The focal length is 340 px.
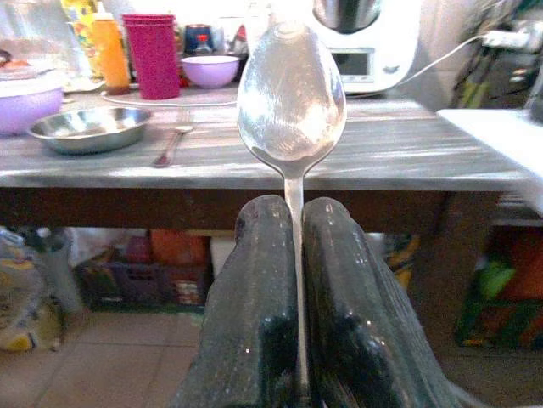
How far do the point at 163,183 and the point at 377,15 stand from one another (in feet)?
2.037

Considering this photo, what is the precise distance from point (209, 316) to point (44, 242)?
3.818ft

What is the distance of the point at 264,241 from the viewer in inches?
2.87

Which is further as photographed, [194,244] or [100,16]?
[194,244]

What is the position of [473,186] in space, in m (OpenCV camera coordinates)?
(0.221, -0.012, 0.377)

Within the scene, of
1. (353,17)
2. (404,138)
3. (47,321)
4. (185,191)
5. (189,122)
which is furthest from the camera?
(47,321)

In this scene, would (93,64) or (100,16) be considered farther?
(93,64)

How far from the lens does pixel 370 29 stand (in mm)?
732

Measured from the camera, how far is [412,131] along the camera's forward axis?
0.520 m

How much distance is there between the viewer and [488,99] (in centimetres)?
85.9

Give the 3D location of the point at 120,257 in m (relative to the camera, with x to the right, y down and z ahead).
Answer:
(-0.479, 0.188, 1.083)

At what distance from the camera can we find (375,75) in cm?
70.7

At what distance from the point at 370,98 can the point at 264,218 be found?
2.334 feet

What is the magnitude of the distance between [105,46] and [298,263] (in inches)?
31.98

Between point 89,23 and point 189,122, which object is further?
point 89,23

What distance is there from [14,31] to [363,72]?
0.917m

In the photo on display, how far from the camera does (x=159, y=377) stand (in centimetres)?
93.3

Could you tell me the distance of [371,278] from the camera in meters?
0.064

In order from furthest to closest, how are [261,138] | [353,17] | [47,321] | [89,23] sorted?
[47,321]
[89,23]
[353,17]
[261,138]

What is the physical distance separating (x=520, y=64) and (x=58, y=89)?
0.871 metres

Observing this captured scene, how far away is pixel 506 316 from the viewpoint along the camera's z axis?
2.917 feet

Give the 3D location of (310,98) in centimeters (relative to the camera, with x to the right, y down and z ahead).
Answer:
(1.4, -3.5, 12.2)

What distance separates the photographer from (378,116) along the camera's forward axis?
1.964 feet
